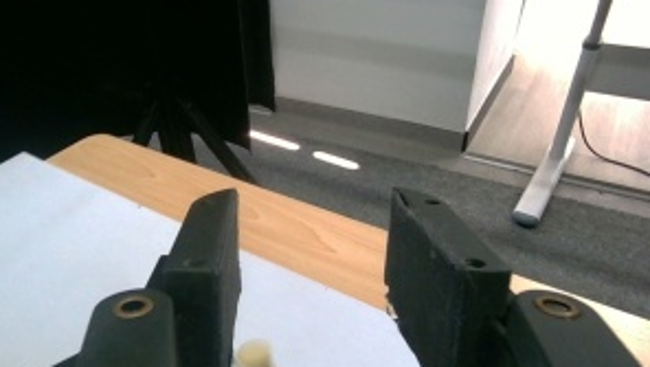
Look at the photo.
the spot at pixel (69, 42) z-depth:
105 centimeters
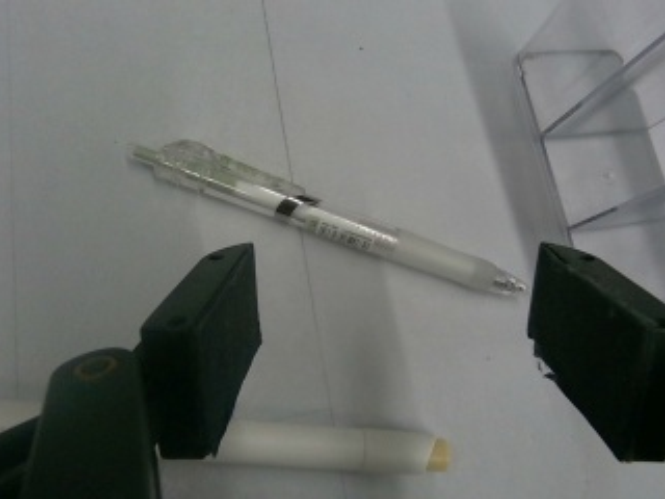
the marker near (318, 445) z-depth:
14 centimeters
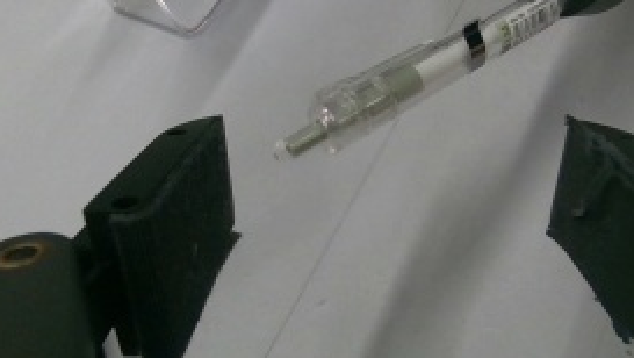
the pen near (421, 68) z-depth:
13 centimeters
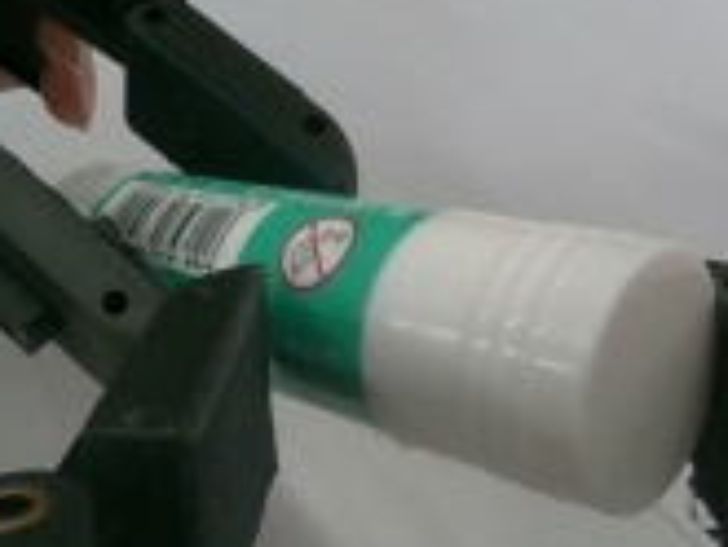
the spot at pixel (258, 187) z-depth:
12 centimeters
